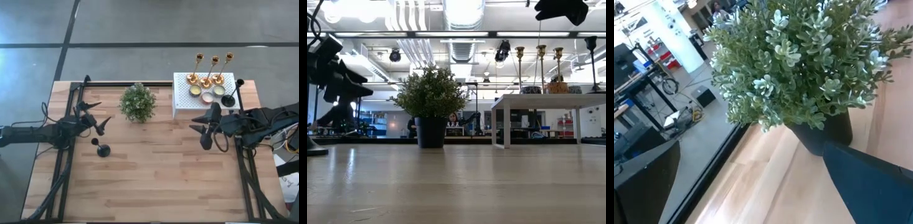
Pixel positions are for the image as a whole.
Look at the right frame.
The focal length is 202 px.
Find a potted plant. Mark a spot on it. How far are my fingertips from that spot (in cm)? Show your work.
Where the fingertips would meet: at (753, 148), depth ≈ 11.0 cm
Potted plant: at (801, 68), depth ≈ 18.9 cm
Forward = object depth − fingertip depth = 18.9 − 11.0 = 7.9 cm
Right of the fingertips ≈ 5.3 cm
Down from the fingertips ≈ -6.1 cm
Straight-line distance = √(forward² + right² + down²) = √(7.9² + 5.3² + (-6.1)²) = 11.3 cm
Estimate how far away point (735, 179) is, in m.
0.327
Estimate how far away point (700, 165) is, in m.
2.335
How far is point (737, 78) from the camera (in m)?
0.201
